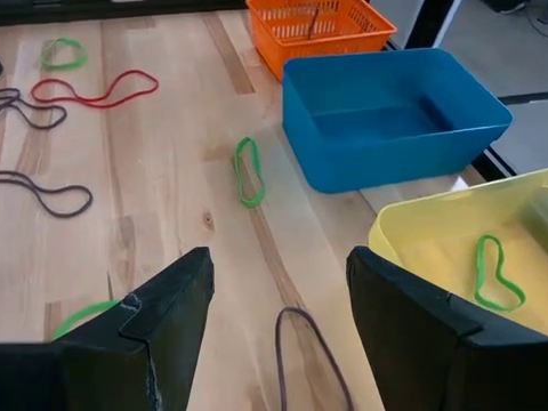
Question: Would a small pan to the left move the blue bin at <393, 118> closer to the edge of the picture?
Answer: Yes

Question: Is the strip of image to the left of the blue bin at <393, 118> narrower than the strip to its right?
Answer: No

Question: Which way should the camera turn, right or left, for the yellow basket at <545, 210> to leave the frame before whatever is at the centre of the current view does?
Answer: Left

